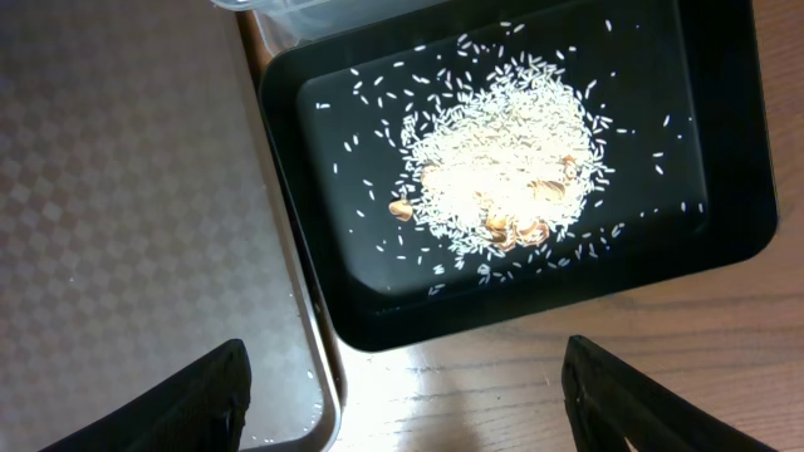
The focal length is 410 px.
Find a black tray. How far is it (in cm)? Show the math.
Position in the image: (676, 48)
Opposite edges: (289, 207), (760, 90)
Size in pixels = √((760 - 289)² + (207 - 90)²) = 485 px
Physical size ≈ 28.1 cm
Distance from the camera = focal length · physical size / size in pixels = 410 · 28.1 / 485 = 23.8 cm
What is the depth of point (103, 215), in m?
0.284
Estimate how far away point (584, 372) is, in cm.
8.4
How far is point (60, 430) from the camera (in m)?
0.316
